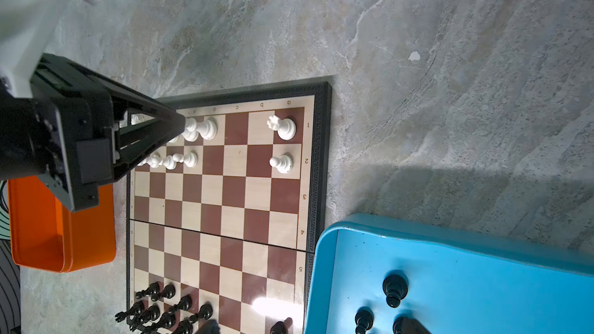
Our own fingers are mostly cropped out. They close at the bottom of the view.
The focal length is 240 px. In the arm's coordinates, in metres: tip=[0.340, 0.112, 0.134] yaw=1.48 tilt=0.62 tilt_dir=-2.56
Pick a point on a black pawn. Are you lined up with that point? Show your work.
Black pawn: pixel (394, 283)
Where the gripper would land if it went straight down: (364, 260)
Offset right in the image ~ 0.025 m
Offset up in the image ~ -0.013 m
Image right, in the arm's axes = (cos(yaw), sin(yaw)) = (cos(1.48), sin(1.48)) = (0.091, 0.996)
Image up, in the arm's axes = (-sin(yaw), cos(yaw)) = (-0.996, 0.091)
Move = offset right * image right + offset up * image up = 0.025 * (0.091, 0.996) + (-0.013) * (-0.996, 0.091) = (0.015, 0.024) m
Goal = tip + move = (0.340, 0.112) + (0.015, 0.024) = (0.355, 0.136) m
Length of the move = sqrt(0.015**2 + 0.024**2) = 0.028 m
Lined up (within 0.02 m)? 0.028 >= 0.02, so no
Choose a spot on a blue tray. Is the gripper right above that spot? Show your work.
Blue tray: pixel (528, 309)
Where the gripper would land if it went straight down: (364, 260)
Offset right in the image ~ 0.113 m
Offset up in the image ~ -0.022 m
Image right, in the arm's axes = (cos(yaw), sin(yaw)) = (cos(1.48), sin(1.48)) = (0.091, 0.996)
Image up, in the arm's axes = (-sin(yaw), cos(yaw)) = (-0.996, 0.091)
Move = offset right * image right + offset up * image up = 0.113 * (0.091, 0.996) + (-0.022) * (-0.996, 0.091) = (0.032, 0.111) m
Goal = tip + move = (0.340, 0.112) + (0.032, 0.111) = (0.372, 0.223) m
Length of the move = sqrt(0.032**2 + 0.111**2) = 0.116 m
Lined up (within 0.02 m)? 0.116 >= 0.02, so no
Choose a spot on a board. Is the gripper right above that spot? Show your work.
Board: pixel (225, 223)
Where the gripper would land if it went straight down: (364, 260)
Offset right in the image ~ -0.147 m
Offset up in the image ~ 0.026 m
Image right, in the arm's axes = (cos(yaw), sin(yaw)) = (cos(1.48), sin(1.48)) = (0.091, 0.996)
Image up, in the arm's axes = (-sin(yaw), cos(yaw)) = (-0.996, 0.091)
Move = offset right * image right + offset up * image up = -0.147 * (0.091, 0.996) + 0.026 * (-0.996, 0.091) = (-0.039, -0.144) m
Goal = tip + move = (0.340, 0.112) + (-0.039, -0.144) = (0.301, -0.032) m
Length of the move = sqrt((-0.039)**2 + (-0.144)**2) = 0.149 m
Lined up (within 0.02 m)? 0.149 >= 0.02, so no
